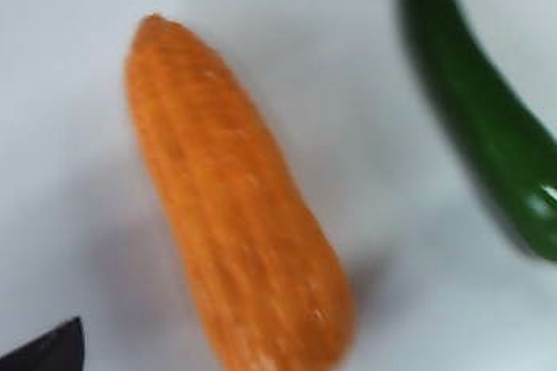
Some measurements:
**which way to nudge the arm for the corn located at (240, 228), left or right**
left

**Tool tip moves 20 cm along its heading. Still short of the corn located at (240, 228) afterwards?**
No.

